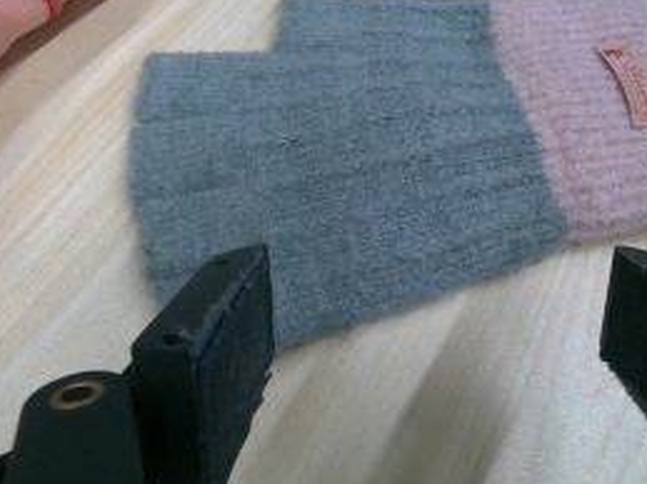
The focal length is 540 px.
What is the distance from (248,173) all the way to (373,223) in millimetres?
34

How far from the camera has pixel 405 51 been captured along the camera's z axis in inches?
6.19

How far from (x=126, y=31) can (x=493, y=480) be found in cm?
16.1

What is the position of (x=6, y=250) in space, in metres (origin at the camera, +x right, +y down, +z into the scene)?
(-0.075, 0.002, 0.140)

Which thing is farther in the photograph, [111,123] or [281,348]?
[111,123]

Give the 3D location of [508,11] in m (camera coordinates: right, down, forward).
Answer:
(0.057, -0.071, 0.161)

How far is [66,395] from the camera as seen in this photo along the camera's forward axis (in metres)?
0.072

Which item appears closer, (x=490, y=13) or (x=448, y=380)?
(x=448, y=380)

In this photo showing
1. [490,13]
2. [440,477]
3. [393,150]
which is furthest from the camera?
[490,13]

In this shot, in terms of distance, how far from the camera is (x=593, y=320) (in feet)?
0.430

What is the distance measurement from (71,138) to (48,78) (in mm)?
22

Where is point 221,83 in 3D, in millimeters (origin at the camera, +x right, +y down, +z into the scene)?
(-28, -44, 155)

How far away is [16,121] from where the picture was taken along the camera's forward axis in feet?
0.514

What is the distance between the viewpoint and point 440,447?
11.9 cm

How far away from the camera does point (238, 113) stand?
0.491 feet

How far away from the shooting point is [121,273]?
0.138 m

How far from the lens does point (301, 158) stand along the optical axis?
0.141 m

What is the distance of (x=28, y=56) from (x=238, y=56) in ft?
0.195

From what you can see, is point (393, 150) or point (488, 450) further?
point (393, 150)

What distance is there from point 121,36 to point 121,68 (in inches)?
0.49

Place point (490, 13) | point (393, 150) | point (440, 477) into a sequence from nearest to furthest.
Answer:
point (440, 477)
point (393, 150)
point (490, 13)

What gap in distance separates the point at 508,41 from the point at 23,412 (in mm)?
148

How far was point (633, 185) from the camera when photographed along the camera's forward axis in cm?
13.4
